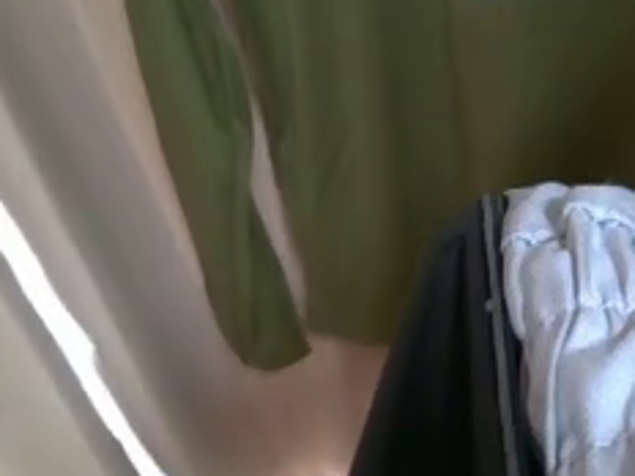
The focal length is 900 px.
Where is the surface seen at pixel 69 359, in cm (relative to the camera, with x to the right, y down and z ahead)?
(-20.5, 10.2, 79.3)

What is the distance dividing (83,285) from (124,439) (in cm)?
17.8

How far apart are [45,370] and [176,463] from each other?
7.81 inches

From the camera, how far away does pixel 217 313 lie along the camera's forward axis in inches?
34.00

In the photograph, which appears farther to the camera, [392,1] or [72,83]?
[72,83]

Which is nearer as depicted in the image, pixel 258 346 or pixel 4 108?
pixel 4 108

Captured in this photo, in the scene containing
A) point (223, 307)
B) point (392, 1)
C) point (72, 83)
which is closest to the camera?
point (392, 1)

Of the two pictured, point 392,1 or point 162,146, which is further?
point 162,146

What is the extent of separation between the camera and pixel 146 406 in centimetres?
85.5

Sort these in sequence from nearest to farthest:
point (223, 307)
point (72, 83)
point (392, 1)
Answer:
point (392, 1), point (72, 83), point (223, 307)

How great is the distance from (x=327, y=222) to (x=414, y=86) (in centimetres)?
16.9

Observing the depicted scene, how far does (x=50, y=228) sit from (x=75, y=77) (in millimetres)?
114

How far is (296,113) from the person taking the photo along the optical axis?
0.689m

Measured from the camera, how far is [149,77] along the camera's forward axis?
68.5 cm

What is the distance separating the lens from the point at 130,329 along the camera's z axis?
2.647 feet

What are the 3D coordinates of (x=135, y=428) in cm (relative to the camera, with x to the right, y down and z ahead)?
(-16.5, 17.5, 86.1)

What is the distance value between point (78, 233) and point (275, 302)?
0.195 m

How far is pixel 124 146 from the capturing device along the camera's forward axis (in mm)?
747

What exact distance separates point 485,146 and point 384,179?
0.336ft

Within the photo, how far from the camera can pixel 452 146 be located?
0.651 metres

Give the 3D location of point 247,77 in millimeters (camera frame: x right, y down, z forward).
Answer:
(-50, -119, 687)

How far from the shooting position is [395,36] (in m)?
0.605

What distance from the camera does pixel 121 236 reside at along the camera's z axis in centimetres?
76.9
